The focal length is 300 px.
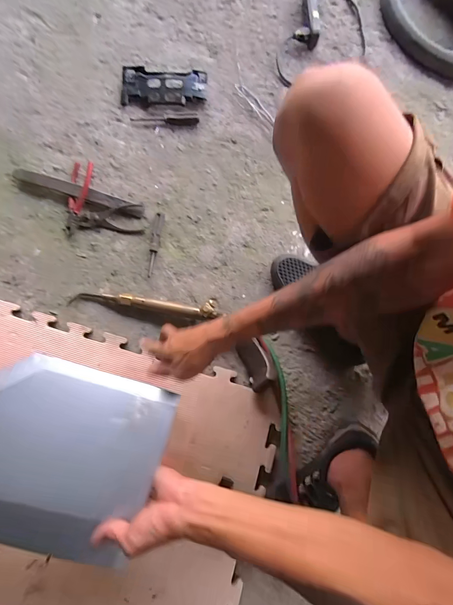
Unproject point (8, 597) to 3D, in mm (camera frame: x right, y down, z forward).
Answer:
(-369, 500, 502)

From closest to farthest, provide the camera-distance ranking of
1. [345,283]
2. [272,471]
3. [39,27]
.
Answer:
1. [345,283]
2. [272,471]
3. [39,27]

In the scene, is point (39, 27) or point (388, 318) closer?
point (388, 318)

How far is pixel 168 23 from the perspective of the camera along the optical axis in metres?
0.80

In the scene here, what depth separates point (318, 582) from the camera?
0.26 m

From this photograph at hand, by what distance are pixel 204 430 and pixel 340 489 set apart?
0.25 meters

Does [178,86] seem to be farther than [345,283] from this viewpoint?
Yes

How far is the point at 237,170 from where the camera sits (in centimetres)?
72.6

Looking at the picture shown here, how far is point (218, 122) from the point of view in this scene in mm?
746

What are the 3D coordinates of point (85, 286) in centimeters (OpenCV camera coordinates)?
(-31.2, -3.6, 66.7)

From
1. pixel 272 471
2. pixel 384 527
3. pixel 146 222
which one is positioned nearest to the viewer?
pixel 384 527

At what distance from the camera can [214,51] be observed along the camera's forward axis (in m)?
0.78

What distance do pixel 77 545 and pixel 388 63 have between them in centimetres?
117.7

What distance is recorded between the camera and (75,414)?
1.358 feet

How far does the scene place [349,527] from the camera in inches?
11.34

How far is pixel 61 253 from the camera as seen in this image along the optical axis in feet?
2.23

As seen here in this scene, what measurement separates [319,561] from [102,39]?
111.6cm

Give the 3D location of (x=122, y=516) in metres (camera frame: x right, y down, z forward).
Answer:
(-0.129, 0.266, 0.371)

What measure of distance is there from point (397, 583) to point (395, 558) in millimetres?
18

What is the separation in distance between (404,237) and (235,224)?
45.7 cm

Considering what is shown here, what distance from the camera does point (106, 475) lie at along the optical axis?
0.39 meters

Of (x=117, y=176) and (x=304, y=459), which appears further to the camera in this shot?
(x=117, y=176)

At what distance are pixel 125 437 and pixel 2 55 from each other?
97.7 cm
